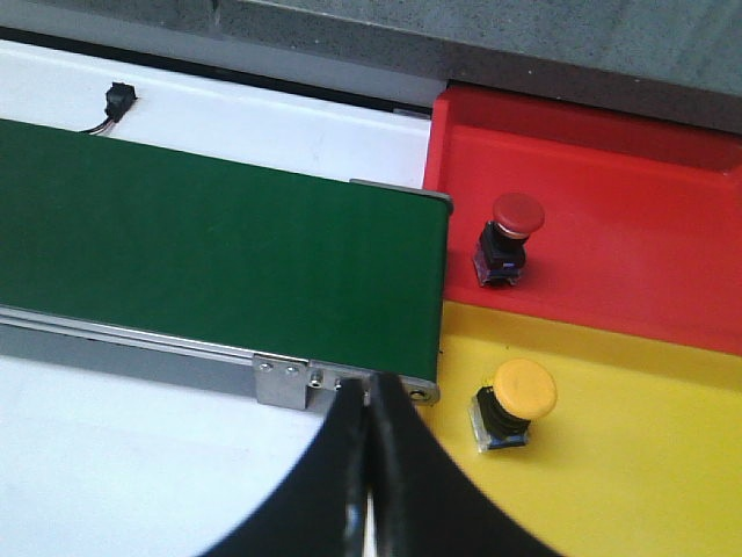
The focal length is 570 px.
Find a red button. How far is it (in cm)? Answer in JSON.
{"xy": [516, 211], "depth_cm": 41.1}
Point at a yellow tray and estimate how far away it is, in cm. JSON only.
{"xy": [630, 470], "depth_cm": 38.7}
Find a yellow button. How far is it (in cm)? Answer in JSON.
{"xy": [524, 388], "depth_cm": 33.4}
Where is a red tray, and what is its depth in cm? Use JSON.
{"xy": [634, 254], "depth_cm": 49.9}
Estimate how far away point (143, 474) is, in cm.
35.6
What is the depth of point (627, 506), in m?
0.372
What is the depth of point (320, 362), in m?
0.337
